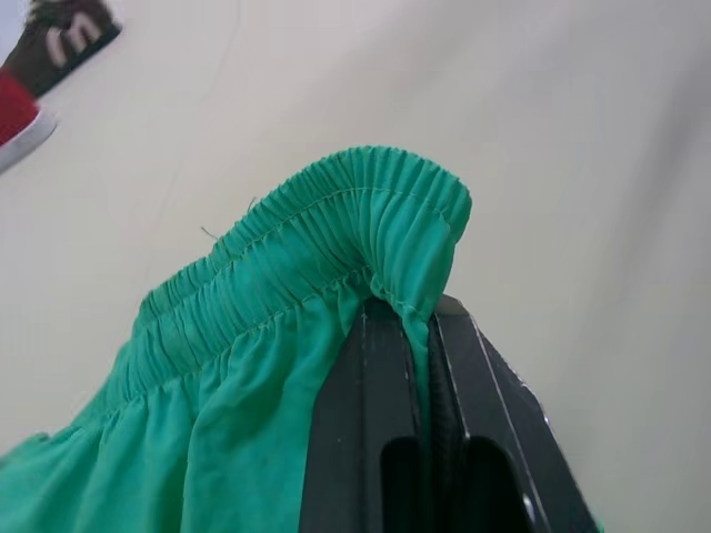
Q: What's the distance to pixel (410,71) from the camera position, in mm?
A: 283 mm
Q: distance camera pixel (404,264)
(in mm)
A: 79 mm
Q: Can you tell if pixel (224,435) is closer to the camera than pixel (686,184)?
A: Yep
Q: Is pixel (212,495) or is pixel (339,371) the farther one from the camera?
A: Pixel (212,495)
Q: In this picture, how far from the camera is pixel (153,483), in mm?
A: 106 mm
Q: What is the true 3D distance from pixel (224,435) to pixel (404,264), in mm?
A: 57 mm
